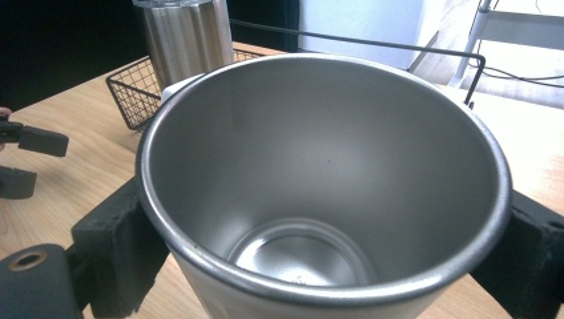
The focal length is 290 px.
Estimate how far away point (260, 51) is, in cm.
59.4
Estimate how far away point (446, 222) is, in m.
0.083
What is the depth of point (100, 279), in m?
0.062
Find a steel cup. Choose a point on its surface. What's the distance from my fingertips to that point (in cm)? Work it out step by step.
Where the fingertips would meet: pixel (304, 176), depth ≈ 11.2 cm
Steel cup: pixel (326, 180), depth ≈ 13.2 cm
Ahead = object depth − fingertip depth = 13.2 − 11.2 = 2.0 cm
Right of the fingertips ≈ 1.2 cm
Down from the fingertips ≈ 0.3 cm
Total distance = √(ahead² + right² + down²) = √(2.0² + 1.2² + 0.3²) = 2.4 cm
